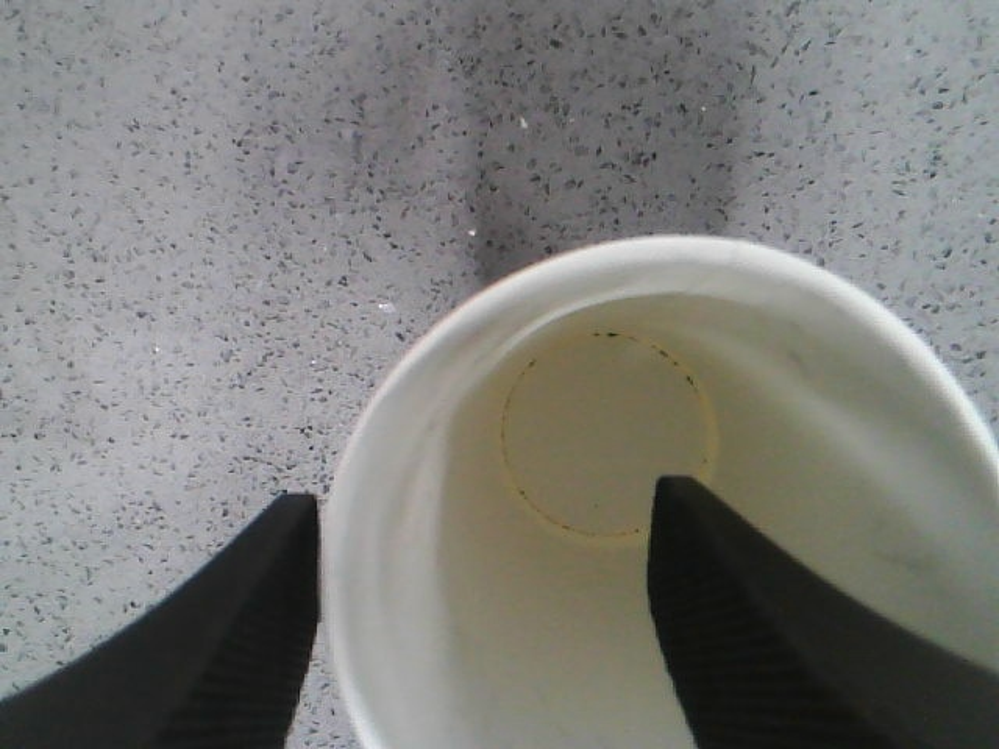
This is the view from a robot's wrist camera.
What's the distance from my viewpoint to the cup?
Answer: 199 millimeters
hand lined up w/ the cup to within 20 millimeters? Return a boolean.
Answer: False
